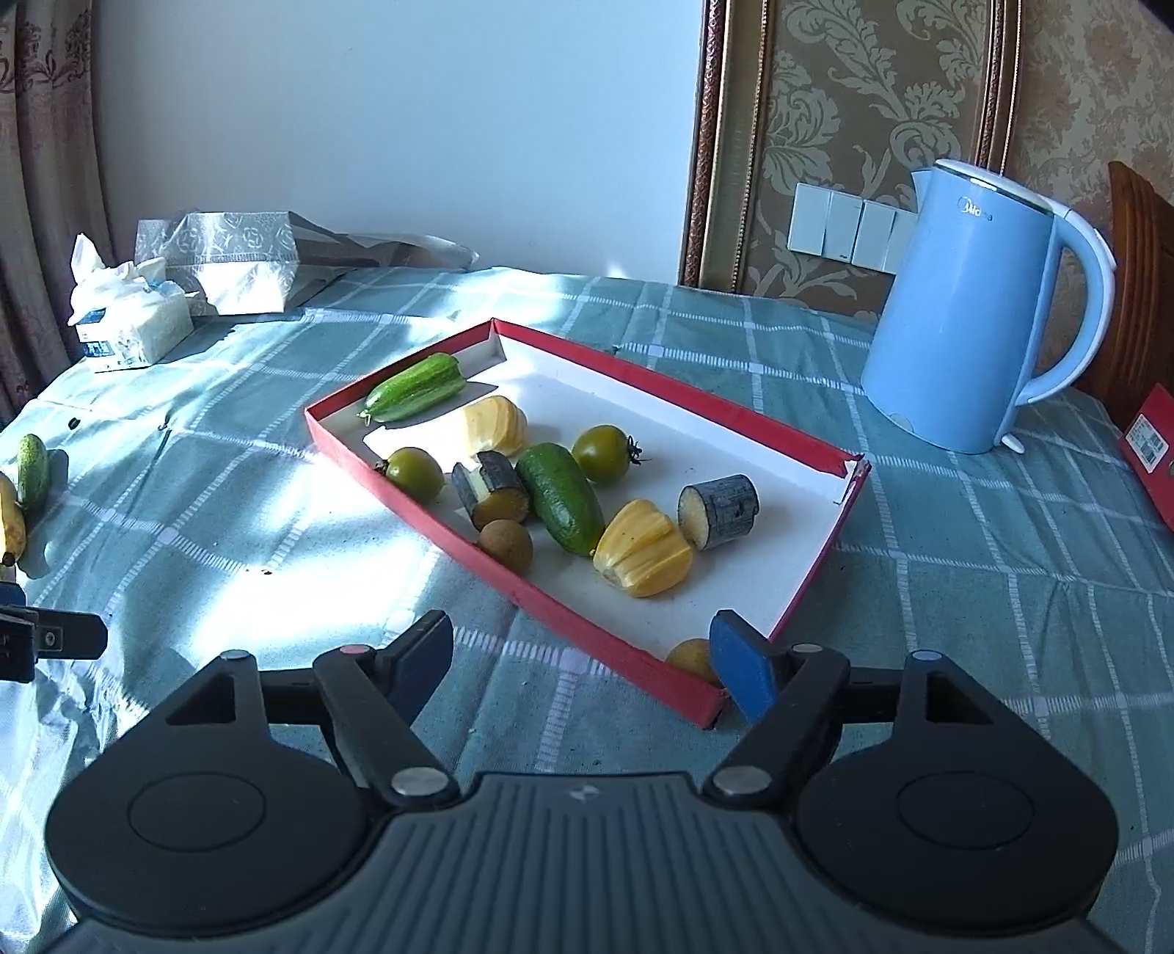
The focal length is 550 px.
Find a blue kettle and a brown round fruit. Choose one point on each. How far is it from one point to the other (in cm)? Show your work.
Blue kettle: at (960, 332), depth ≈ 35.0 cm
Brown round fruit: at (507, 541), depth ≈ 26.4 cm
Gap in the image plane ≈ 36.9 cm
Depth gap = 35.0 - 26.4 = 8.6 cm
Total distance = √(gap in the image plane² + depth gap²) = √(36.9² + 8.6²) = 37.9 cm
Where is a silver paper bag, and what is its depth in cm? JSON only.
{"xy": [246, 263], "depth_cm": 51.4}
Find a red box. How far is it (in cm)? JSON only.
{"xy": [808, 485], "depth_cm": 33.0}
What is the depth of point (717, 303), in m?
0.580
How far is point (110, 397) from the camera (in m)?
0.418
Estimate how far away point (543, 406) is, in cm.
39.8
